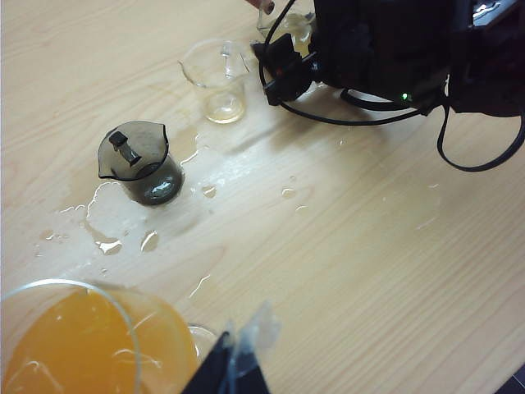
Operator: you're the gripper. is the cup at (214,63) less than 20cm from your fingertips?
(A) No (B) Yes
Robot: A
